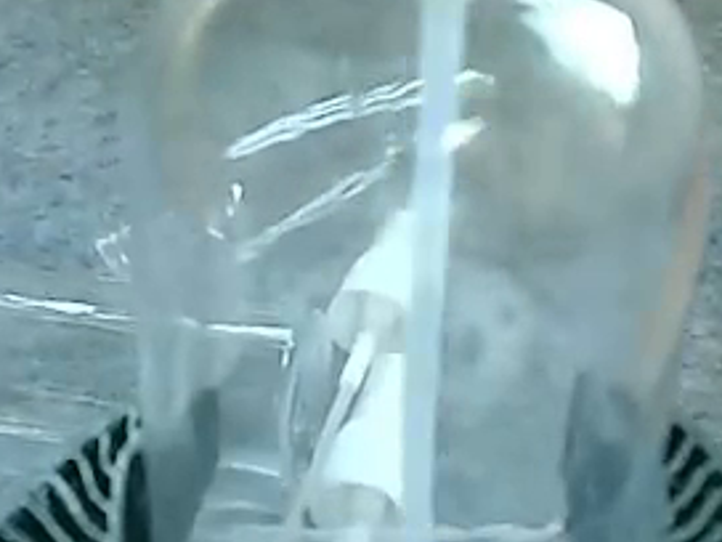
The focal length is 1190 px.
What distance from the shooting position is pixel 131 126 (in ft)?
1.138

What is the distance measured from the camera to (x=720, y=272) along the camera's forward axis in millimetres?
258

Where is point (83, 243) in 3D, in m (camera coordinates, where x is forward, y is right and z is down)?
(0.311, -0.072, -0.007)

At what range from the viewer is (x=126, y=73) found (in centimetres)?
36.7

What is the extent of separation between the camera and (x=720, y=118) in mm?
321

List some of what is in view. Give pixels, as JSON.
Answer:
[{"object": "clear bottle", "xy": [412, 237]}]

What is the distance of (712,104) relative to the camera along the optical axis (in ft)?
1.071

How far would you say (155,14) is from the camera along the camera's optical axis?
390mm

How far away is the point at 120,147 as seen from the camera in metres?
0.339

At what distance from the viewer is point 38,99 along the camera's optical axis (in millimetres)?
361
